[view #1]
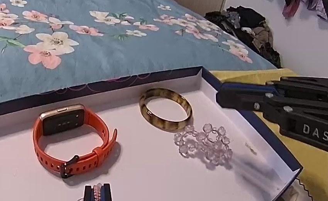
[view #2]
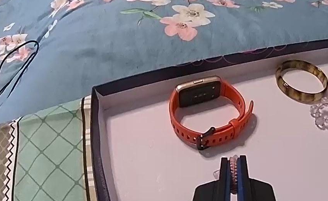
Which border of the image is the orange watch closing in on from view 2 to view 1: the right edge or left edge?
left edge

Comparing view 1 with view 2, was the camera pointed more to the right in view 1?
yes

